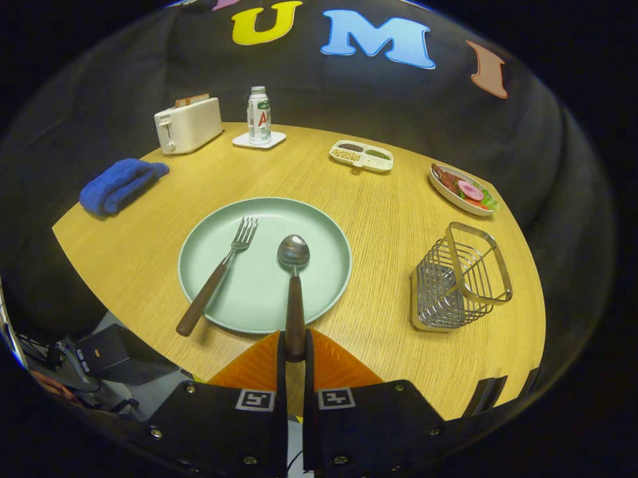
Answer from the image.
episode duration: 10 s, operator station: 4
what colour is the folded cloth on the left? Blue
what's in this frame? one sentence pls A gripper camera view of a wooden table set with a plate, fork, spoon, wire basket, toaster and a few other items.
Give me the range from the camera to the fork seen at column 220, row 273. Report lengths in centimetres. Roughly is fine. 21
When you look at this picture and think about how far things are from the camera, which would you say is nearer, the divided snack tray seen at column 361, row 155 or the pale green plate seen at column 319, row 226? pale green plate
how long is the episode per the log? 10 s
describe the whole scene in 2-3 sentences A light wood table stands against a dark backdrop with big colourful letters on it. A round plate with a fork and spoon is near the gripper, with a metal wire basket to the right. Further back are a blue cloth, a toaster, a bottle, a divided dish and a plate of food.
